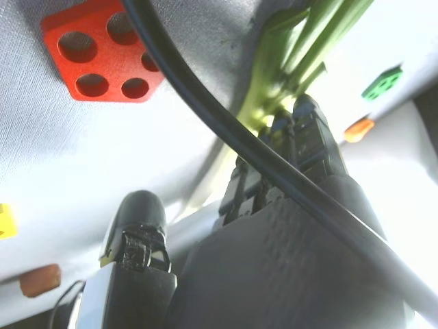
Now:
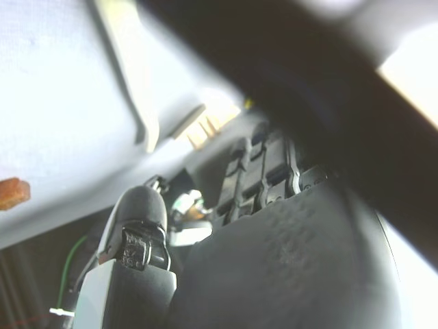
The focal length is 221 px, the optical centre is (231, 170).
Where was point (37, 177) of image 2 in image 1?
[68, 263]
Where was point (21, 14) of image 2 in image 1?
[172, 159]
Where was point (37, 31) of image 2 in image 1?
[172, 166]
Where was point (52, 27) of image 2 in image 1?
[181, 165]
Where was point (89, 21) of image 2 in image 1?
[201, 162]
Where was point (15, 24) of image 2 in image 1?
[165, 163]
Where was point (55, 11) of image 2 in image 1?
[189, 158]
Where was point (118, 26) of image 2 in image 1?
[220, 167]
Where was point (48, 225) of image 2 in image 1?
[21, 316]
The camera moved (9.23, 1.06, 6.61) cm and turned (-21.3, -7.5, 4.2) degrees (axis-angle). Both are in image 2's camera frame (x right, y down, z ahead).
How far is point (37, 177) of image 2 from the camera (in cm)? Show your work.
Match in image 1: (68, 263)
Lens distortion: small
Corrected for the turn = (68, 263) rotated by (21.3, 7.5, -4.2) degrees = (123, 181)
Parallax in x = 123 − 37 = 86 px
Pixels from centre = 123 − 231 = -108 px
Depth = (focal length × move right − pixels from centre × move ahead) / parallax = (221 × 9.23 − (-108) × 6.61) / 86 = (2039.83 − (-713.88)) / 86 = 2753.71 / 86 = 32.0 cm
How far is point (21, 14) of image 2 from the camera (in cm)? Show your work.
Match in image 1: (172, 159)
Lens distortion: too large to triangulate
Depth ≈ 12.5 cm
